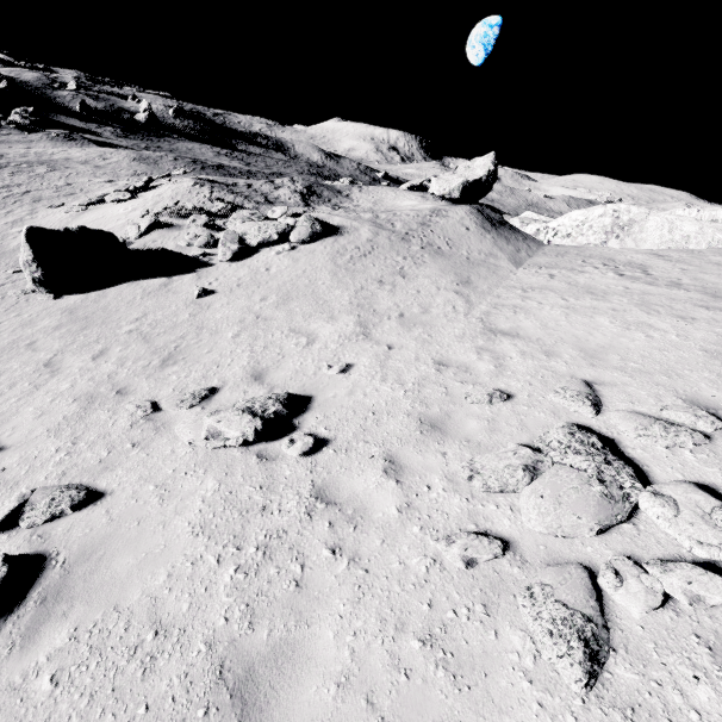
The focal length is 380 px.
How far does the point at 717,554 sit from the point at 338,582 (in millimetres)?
3787

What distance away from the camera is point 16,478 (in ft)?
20.0

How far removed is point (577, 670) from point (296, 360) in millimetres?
7100

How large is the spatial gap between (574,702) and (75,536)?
5.78 meters

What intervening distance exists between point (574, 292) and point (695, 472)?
7902 millimetres

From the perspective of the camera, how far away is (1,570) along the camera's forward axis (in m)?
4.50

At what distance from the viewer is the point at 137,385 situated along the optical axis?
8410 mm

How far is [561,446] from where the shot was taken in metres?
5.25

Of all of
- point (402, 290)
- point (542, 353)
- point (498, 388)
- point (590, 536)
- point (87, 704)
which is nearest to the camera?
point (87, 704)

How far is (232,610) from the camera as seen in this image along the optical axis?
13.2 feet

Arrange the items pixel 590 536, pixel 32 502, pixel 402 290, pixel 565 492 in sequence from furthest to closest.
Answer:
pixel 402 290
pixel 32 502
pixel 565 492
pixel 590 536

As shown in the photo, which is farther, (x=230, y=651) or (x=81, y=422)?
(x=81, y=422)

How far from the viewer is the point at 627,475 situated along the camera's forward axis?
15.5ft

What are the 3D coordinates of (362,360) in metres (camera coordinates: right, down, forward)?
(0.04, -0.02, 8.57)

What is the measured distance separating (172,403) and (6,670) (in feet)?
14.4

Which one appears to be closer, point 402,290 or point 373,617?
point 373,617

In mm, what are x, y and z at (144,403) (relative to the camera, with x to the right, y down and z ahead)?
(-4276, 829, 7572)

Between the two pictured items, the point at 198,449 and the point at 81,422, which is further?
the point at 81,422

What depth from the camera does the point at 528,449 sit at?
5224mm

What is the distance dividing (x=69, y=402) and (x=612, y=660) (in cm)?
956

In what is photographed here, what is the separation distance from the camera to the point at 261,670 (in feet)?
11.5

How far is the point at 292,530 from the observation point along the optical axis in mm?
4816

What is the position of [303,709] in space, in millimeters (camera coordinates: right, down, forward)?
(-479, 2894, 3220)
